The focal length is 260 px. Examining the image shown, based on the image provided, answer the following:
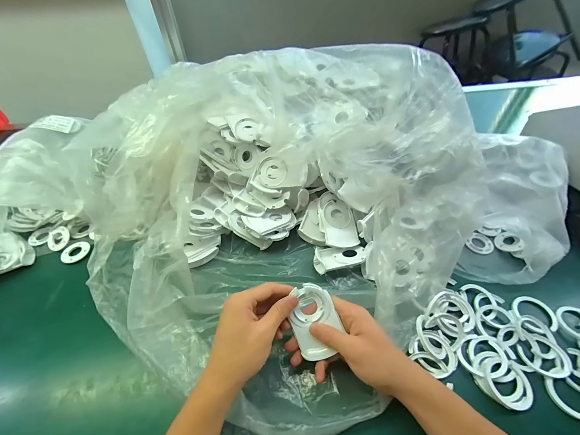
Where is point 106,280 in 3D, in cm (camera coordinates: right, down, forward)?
(-29.2, 10.1, 40.8)

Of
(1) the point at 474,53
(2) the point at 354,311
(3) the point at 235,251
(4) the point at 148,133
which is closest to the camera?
(2) the point at 354,311

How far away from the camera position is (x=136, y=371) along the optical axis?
0.326 metres

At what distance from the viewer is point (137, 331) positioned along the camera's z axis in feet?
1.055

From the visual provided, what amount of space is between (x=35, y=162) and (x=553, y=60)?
218.1cm

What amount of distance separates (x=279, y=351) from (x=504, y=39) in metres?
1.823

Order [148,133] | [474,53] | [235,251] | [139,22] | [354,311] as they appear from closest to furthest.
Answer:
[354,311], [148,133], [235,251], [139,22], [474,53]

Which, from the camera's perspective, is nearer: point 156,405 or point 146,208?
point 156,405

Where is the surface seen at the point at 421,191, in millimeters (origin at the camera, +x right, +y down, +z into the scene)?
(238, -47, 465)

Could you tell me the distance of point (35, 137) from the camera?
0.509 meters

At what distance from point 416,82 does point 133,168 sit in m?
0.467

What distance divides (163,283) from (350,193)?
0.999 feet

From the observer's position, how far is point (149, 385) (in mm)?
312

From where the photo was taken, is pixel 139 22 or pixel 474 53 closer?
pixel 139 22

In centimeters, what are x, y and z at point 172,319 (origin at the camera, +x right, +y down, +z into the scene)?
(-16.1, 14.0, 35.2)

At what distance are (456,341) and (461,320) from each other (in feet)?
0.136

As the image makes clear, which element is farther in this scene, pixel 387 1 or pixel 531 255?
pixel 387 1

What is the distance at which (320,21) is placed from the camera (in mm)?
1969

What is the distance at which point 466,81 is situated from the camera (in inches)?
65.02

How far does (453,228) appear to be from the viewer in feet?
1.272

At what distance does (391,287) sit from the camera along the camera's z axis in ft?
1.138

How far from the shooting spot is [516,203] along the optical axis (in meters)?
0.459

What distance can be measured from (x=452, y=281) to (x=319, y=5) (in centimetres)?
224.7
